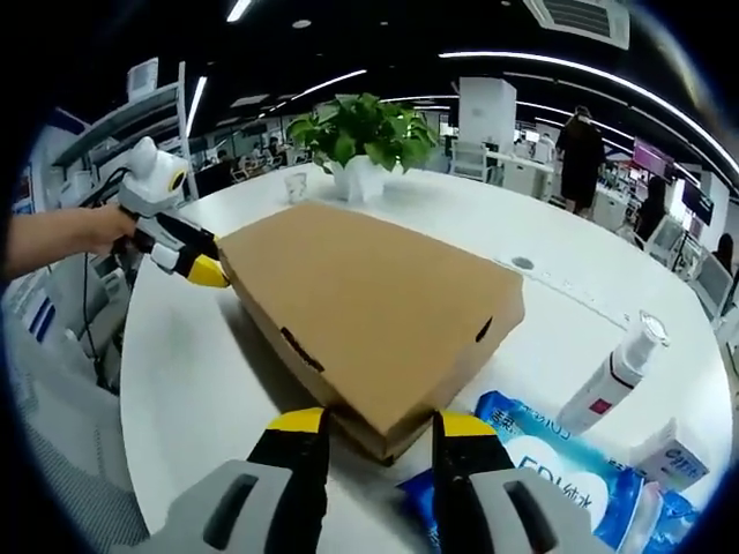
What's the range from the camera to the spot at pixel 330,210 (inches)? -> 10.7 in
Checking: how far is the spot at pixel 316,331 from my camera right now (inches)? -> 4.8 in
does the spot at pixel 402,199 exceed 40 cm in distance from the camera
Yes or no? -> Yes
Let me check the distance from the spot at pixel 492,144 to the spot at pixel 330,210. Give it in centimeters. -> 538.9 cm
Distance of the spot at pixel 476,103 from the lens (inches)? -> 143.9 in
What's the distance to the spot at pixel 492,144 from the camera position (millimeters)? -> 3985 mm
